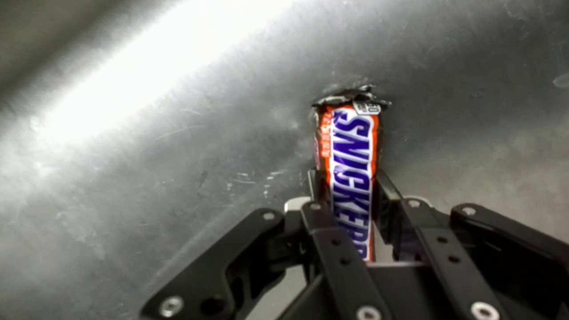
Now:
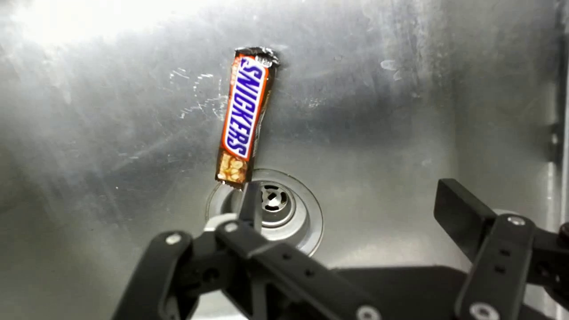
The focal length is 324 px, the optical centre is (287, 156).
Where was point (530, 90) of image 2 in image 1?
out of view
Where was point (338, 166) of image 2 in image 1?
hidden
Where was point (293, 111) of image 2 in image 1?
[419, 188]
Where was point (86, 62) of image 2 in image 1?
[112, 200]
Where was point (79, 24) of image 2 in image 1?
[91, 154]
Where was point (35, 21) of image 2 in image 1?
[35, 166]
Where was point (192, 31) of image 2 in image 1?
[246, 118]
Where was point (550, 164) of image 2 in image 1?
out of view
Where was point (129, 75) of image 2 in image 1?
[172, 201]
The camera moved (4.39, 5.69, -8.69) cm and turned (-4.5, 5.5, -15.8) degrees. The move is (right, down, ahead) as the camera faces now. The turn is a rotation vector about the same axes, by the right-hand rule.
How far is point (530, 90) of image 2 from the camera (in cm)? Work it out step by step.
In image 1: out of view, so can't triangulate
Estimated depth ≈ 24.6 cm
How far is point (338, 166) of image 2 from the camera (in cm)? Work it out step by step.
In image 1: hidden, so can't triangulate
Estimated depth ≈ 28.4 cm
